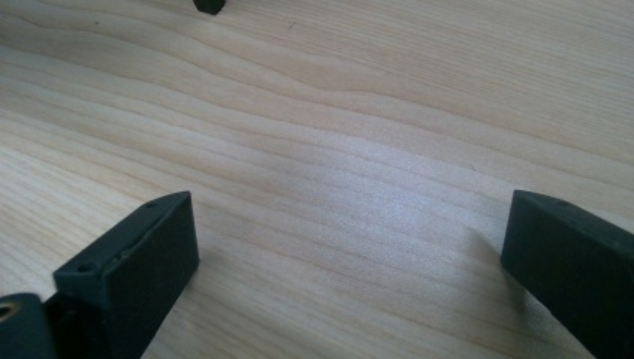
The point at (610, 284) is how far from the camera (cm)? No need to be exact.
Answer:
Approximately 6 cm
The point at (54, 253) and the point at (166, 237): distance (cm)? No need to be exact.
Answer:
Approximately 7 cm
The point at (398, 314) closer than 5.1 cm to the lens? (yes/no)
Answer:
No
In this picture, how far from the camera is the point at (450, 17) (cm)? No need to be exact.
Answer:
Approximately 15 cm
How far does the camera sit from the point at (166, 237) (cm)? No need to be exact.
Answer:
Approximately 7 cm
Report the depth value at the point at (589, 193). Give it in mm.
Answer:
Approximately 118 mm
